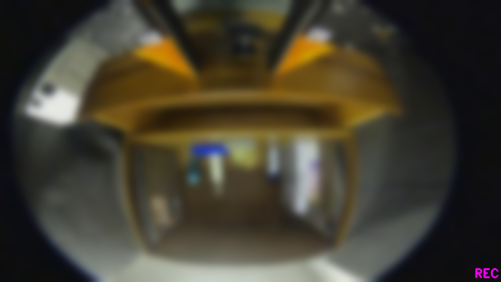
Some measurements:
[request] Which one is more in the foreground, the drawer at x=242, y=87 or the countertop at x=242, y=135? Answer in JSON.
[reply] {"estimate": "drawer"}
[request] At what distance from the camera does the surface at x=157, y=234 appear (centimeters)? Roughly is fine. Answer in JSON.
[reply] {"estimate_cm": 32}
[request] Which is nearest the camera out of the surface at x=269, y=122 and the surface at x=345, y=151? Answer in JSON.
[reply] {"estimate": "surface at x=345, y=151"}
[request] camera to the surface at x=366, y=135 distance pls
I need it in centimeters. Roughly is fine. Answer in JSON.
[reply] {"estimate_cm": 71}
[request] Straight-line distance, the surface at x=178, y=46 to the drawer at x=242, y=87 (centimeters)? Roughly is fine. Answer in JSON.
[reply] {"estimate_cm": 8}
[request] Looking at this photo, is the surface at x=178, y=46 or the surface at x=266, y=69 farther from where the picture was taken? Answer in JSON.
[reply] {"estimate": "surface at x=266, y=69"}
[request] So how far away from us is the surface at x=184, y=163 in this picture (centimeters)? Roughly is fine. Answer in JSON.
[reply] {"estimate_cm": 60}
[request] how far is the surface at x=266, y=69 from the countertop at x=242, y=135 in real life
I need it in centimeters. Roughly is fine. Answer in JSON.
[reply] {"estimate_cm": 17}
